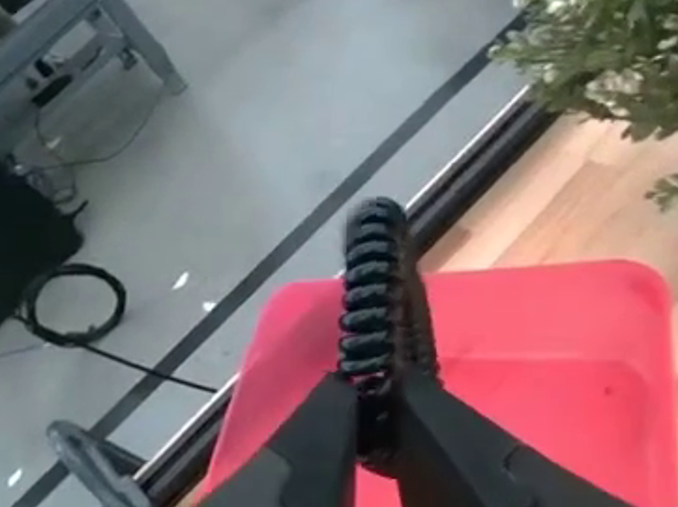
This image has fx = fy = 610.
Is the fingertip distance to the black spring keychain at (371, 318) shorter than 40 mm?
yes
